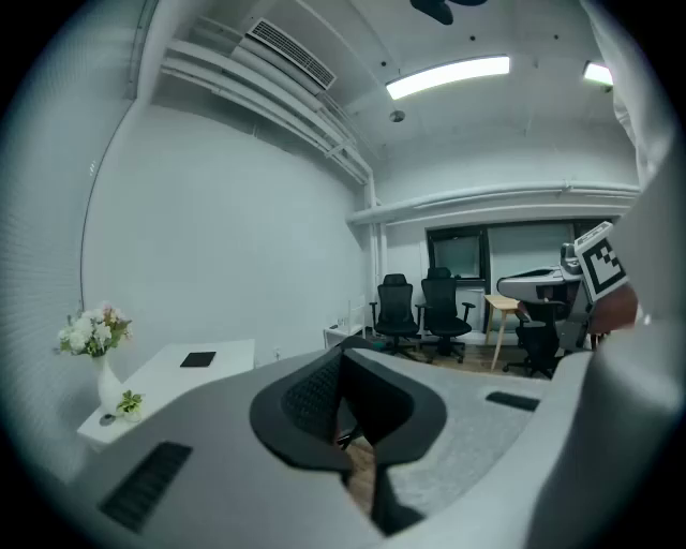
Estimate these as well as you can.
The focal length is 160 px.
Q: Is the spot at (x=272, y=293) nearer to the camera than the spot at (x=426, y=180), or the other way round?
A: spot at (x=272, y=293)
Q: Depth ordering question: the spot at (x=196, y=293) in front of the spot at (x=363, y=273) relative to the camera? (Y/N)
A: Y
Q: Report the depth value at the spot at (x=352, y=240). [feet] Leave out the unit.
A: 9.0
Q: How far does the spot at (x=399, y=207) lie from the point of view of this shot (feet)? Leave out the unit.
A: 6.8
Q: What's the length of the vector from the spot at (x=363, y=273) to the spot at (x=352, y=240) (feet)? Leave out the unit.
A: 2.3
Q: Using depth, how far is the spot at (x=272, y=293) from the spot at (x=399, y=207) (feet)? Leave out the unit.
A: 6.4
